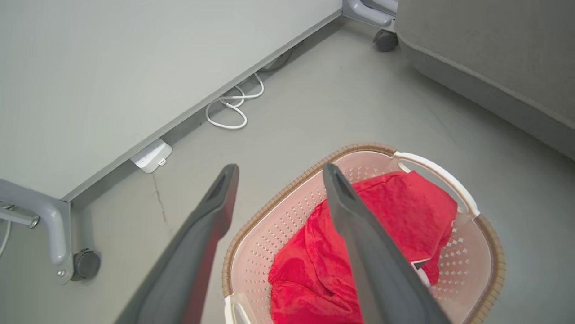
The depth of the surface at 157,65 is 46.4 cm.
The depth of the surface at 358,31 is 70.7 cm.
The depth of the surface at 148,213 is 53.2 cm.
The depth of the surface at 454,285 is 26.0 cm.
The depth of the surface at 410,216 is 26.4 cm.
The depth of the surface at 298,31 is 62.0 cm.
